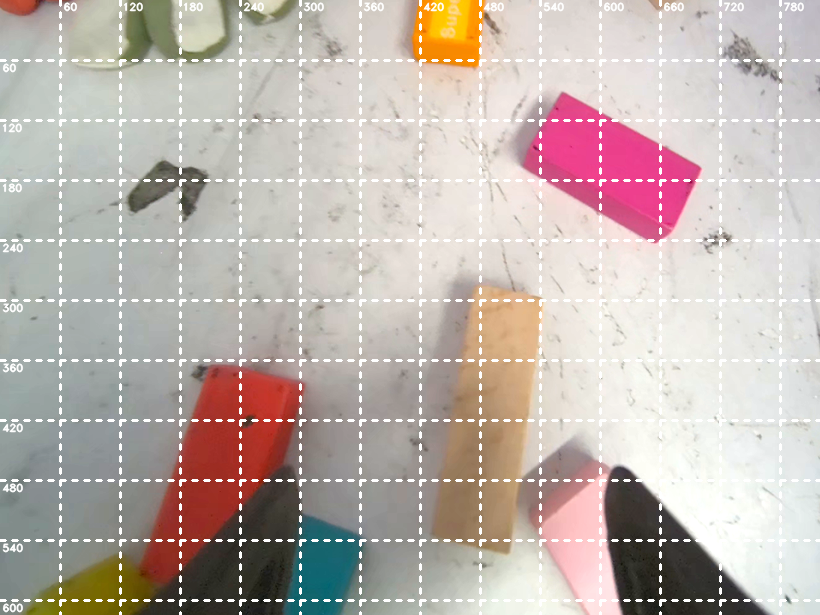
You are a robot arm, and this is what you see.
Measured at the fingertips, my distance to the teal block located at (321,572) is 6.8 cm.
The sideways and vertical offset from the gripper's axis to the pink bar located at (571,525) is 3.6 cm right and 3.9 cm down.
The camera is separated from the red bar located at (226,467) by 13.3 cm.
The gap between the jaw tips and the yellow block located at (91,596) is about 11.3 cm.
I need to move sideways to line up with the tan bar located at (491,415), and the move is 1.3 cm right.
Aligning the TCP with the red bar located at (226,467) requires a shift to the left.
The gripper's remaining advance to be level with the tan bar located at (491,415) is 4.0 cm.
